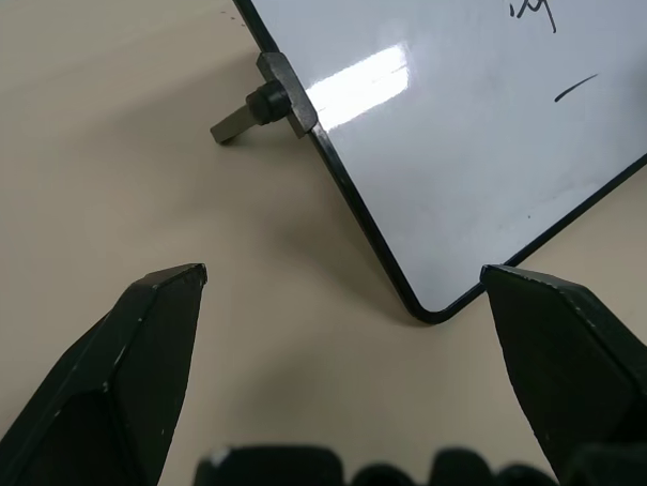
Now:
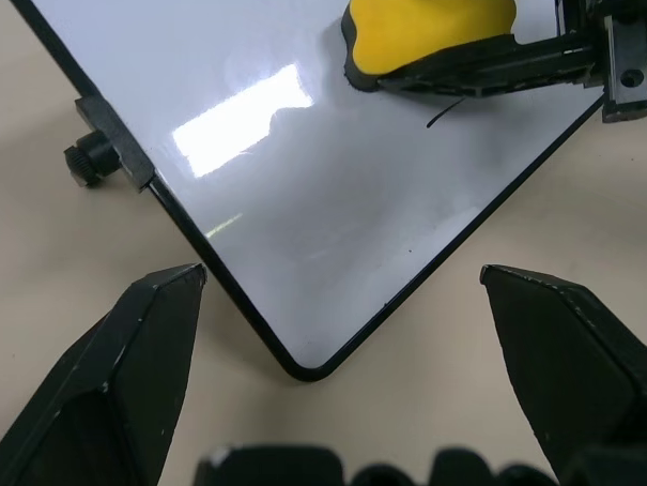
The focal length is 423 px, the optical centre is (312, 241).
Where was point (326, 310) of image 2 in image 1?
[450, 262]
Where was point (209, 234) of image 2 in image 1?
[355, 180]
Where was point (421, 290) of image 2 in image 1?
[535, 257]
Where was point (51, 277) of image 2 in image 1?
[193, 219]
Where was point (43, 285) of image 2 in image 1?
[186, 225]
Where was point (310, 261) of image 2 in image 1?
[439, 215]
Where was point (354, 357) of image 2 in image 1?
[468, 310]
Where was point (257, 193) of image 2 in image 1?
[397, 148]
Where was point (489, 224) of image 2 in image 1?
[606, 201]
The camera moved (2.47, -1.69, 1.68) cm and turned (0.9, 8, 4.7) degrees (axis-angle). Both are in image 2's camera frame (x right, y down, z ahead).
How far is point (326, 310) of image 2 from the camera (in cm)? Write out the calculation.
Match in image 1: (450, 262)
Lens distortion: small
Corrected for the turn = (450, 262) rotated by (-0.9, -8, -4.7) degrees = (389, 259)
Shift in x = 389 - 326 = 63 px
Pixels from centre = 389 - 312 = 77 px
Depth = (focal length × move right - pixels from centre × move ahead) / shift = (423 × 2.47 - 77 × 1.68) / 63 = (1044.81 - 129.36) / 63 = 915.45 / 63 = 14.5 cm
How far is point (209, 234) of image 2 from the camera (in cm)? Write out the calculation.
Match in image 1: (355, 180)
Lens distortion: small
Corrected for the turn = (355, 180) rotated by (-0.9, -8, -4.7) degrees = (291, 186)
Shift in x = 291 - 209 = 82 px
Pixels from centre = 291 - 312 = -21 px
Depth = (focal length × move right - pixels from centre × move ahead) / shift = (423 × 2.47 - (-21) × 1.68) / 82 = (1044.81 - (-35.28)) / 82 = 1080.09 / 82 = 13.2 cm
